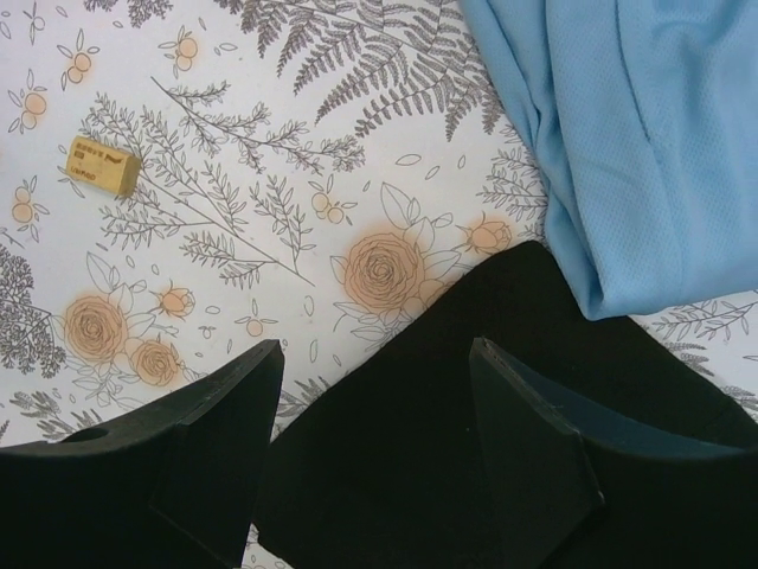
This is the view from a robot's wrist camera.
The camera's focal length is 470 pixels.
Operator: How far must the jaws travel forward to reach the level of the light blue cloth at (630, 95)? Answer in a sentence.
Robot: The forward distance from the fingertips along the gripper's pointing direction to the light blue cloth at (630, 95) is 97 millimetres.
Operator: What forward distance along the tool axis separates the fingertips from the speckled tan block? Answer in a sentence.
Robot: The remaining forward travel before the fingers are even with the speckled tan block is 120 millimetres.
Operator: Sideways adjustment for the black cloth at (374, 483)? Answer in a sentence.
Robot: The TCP must translate sideways to align with the black cloth at (374, 483), by 1 millimetre to the left.
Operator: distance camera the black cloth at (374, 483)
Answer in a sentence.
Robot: The black cloth at (374, 483) lies at roughly 240 millimetres from the camera.
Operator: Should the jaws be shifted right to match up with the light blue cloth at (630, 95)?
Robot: Yes.
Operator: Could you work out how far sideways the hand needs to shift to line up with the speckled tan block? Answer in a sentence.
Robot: To be in line with the speckled tan block, the fingertips should slide 139 millimetres to the left.
